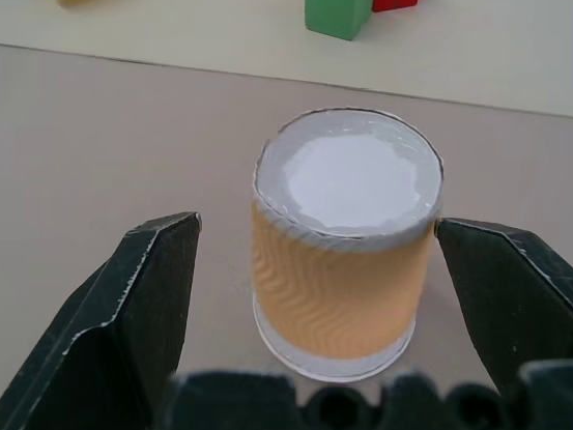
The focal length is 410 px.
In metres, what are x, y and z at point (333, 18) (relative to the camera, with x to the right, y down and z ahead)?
(0.037, -0.155, 0.316)

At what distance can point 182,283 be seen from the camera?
0.086m

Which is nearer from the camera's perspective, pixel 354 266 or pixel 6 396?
pixel 6 396

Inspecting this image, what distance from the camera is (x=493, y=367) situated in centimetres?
7.8

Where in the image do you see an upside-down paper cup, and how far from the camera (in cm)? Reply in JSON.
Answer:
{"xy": [340, 256], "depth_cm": 11.2}

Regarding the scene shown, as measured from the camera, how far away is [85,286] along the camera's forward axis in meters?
0.064

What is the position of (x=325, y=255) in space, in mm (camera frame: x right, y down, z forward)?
(11, 11, 111)

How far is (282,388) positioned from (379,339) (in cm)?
9.5

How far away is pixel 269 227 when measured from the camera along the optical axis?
4.54 inches

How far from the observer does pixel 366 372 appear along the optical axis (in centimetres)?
15.0

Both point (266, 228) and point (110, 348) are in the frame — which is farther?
point (266, 228)

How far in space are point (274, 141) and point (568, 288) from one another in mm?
85

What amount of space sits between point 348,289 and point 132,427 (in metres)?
0.070

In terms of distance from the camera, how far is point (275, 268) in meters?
0.127

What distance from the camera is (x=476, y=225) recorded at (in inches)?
3.37

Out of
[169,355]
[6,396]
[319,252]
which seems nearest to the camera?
[6,396]

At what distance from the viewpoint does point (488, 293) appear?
0.079 m
